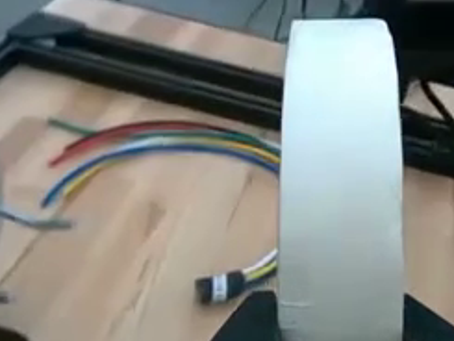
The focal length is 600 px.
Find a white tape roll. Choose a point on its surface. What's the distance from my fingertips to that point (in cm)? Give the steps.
Where the fingertips would meet: at (342, 326), depth ≈ 11.0 cm
White tape roll: at (341, 260), depth ≈ 8.8 cm
Ahead = object depth − fingertip depth = 8.8 − 11.0 = -2.2 cm
Right of the fingertips ≈ -0.2 cm
Down from the fingertips ≈ -1.3 cm
Straight-line distance = √(ahead² + right² + down²) = √((-2.2)² + (-0.2)² + (-1.3)²) = 2.6 cm
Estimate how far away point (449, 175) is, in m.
0.60
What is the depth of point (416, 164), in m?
0.60
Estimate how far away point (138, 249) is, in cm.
46.5
